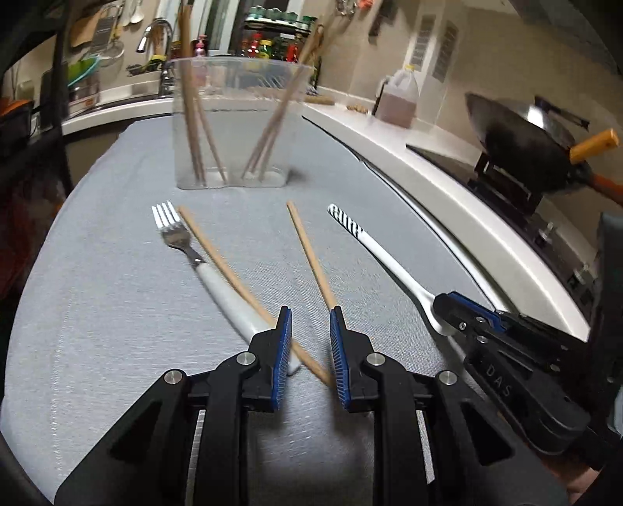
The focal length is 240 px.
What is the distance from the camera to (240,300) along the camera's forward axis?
0.495ft

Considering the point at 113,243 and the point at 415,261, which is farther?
the point at 415,261

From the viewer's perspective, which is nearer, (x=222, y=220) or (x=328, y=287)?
(x=328, y=287)

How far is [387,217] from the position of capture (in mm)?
286

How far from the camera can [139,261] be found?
0.524 ft

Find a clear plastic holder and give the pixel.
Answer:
(233, 147)

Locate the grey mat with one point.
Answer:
[97, 292]

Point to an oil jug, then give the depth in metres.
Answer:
[399, 101], 0.673 metres

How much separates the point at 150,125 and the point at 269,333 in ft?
2.06

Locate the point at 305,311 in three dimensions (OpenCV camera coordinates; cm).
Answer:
(-0.4, 4.0, 16.3)

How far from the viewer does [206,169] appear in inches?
9.82

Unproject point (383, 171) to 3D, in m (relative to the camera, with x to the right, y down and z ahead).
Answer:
(0.119, -0.138, 0.373)

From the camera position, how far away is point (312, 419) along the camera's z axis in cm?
10.8

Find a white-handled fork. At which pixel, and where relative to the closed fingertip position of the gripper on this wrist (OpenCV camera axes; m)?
[182, 248], offset (-0.108, -0.038, 0.050)

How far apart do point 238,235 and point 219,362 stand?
11.7 centimetres

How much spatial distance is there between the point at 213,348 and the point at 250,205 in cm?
16.2

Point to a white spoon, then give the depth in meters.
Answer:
(389,256), 0.220 meters

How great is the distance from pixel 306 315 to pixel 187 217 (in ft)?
0.49

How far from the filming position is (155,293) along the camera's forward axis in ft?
0.47

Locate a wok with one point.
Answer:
(518, 143)

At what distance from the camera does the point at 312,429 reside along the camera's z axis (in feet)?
0.34

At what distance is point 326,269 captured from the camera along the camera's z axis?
0.20 m

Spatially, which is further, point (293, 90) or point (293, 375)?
point (293, 90)
